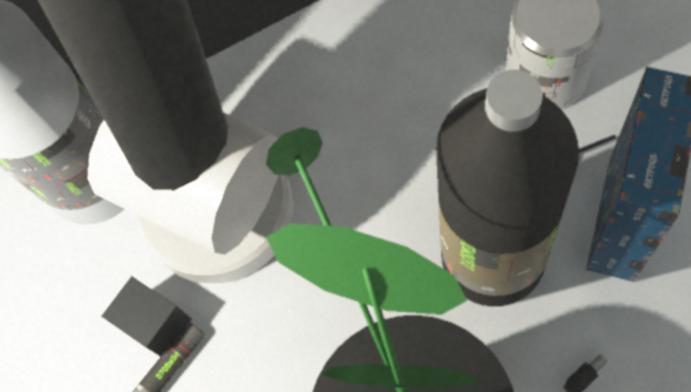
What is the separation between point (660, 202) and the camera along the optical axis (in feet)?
2.019

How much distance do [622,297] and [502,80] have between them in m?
0.333

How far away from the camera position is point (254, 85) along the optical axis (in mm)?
874

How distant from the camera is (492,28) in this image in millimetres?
869

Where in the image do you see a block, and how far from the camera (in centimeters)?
(146, 317), 76.0 centimeters

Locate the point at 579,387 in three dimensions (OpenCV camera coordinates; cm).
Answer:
(18.2, 14.9, 73.9)

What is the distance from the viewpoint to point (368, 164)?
836mm

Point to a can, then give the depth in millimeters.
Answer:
(555,36), 737 millimeters

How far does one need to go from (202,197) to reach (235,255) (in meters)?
0.114

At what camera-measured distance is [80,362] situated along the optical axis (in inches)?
31.68

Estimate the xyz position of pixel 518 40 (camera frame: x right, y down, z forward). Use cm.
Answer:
(13.9, -12.4, 74.9)

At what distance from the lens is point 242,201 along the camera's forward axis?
0.718 m

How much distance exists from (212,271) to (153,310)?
56 mm

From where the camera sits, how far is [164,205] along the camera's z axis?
27.43 inches

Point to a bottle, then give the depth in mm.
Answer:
(503, 187), 549 mm

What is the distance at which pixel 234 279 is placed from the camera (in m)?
0.808
